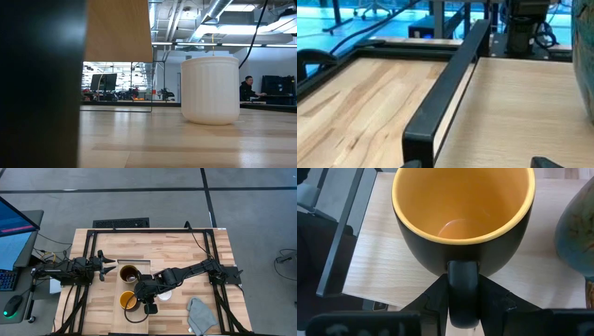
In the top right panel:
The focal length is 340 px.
Question: For the spot at (539, 115) and the spot at (580, 20), whose distance to the camera is larger?
Answer: The spot at (539, 115)

Question: distance camera the spot at (311, 159)
(in cm)
Answer: 43.7 centimeters

Question: Compute the depth of the spot at (469, 95) in camera coordinates. (in cm)
Answer: 23.6 centimeters

Question: How far away does the spot at (351, 141) sit from the point where this was shot? (in cm)
Answer: 48.0 centimeters

Question: Given 40 centimeters, is the spot at (364, 68) nearer the camera than that? Return a boolean.
Answer: False

Question: How far is the spot at (311, 159) from the spot at (351, 141)? (in cm)
Answer: 6.2 centimeters

Question: does the camera sit more than 100 centimeters from the spot at (334, 83)
Return a boolean.
Answer: False

